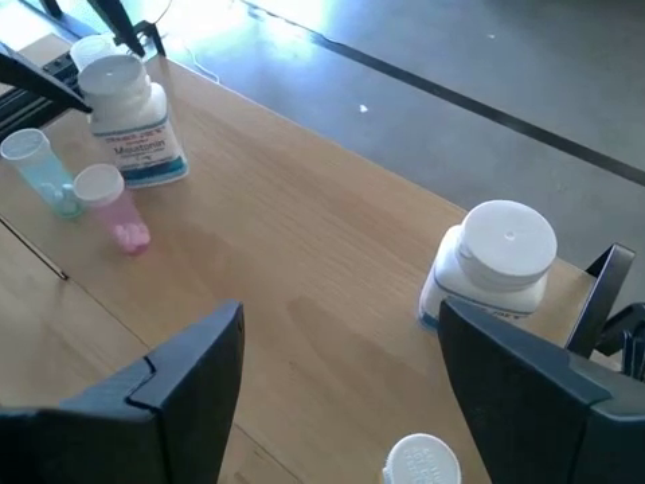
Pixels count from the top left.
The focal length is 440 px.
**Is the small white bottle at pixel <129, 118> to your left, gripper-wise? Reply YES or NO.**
YES

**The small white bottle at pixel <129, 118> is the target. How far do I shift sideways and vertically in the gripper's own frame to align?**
left 12.4 cm, then up 3.2 cm

